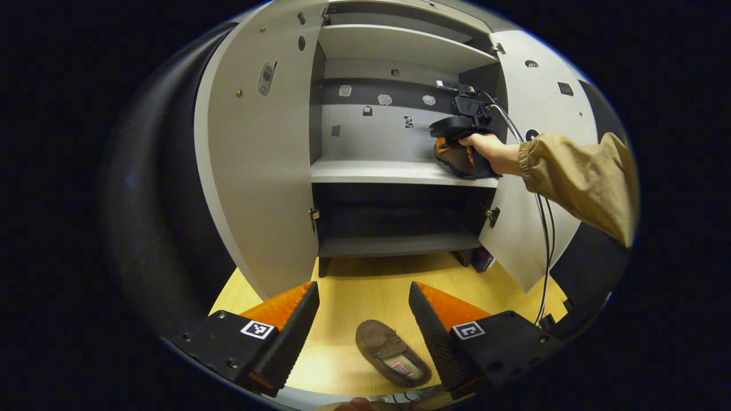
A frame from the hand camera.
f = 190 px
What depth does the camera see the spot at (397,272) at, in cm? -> ~50.1 centimetres
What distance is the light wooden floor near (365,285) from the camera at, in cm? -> ~45.3 centimetres
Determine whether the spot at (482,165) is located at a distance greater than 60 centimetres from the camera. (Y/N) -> N
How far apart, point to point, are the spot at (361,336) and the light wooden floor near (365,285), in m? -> ~0.180 metres
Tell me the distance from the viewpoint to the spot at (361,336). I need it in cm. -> ~28.2 centimetres
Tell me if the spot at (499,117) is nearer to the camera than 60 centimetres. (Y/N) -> Y
